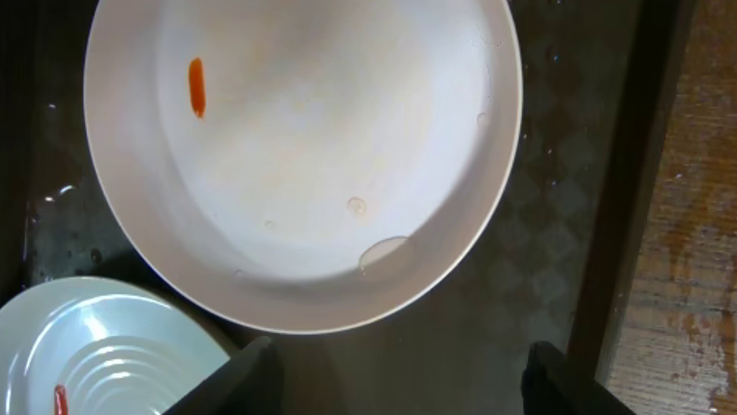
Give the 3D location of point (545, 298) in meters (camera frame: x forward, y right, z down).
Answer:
(0.200, 0.072, 0.036)

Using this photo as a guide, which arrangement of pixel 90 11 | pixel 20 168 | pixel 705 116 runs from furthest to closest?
pixel 20 168
pixel 90 11
pixel 705 116

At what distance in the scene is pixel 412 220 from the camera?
0.209 m

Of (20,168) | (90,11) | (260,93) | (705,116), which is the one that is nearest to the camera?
(705,116)

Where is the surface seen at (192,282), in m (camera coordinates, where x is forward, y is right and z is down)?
(0.230, -0.078, 0.033)

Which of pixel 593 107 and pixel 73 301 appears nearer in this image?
pixel 593 107

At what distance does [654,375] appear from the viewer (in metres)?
0.192

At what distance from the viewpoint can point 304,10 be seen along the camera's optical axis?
0.212m

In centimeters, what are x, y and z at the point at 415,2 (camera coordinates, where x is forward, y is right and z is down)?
(19.5, 1.9, -8.2)

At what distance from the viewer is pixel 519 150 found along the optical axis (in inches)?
7.71

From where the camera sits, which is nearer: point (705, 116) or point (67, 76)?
point (705, 116)

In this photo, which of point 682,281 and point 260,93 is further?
point 260,93

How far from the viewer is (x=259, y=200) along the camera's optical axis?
23.1 cm

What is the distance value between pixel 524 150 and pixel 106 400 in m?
0.246

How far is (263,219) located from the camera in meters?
0.232

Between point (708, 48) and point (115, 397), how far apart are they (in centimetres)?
31.5

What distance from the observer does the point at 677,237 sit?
18.4 centimetres

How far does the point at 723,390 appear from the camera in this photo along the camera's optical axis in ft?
0.605

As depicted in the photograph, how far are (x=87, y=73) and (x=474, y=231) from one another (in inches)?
7.33

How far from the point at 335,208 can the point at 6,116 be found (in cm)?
19.0

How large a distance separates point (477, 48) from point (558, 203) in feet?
0.223

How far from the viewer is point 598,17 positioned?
0.594 feet

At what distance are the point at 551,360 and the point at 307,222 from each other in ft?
0.506
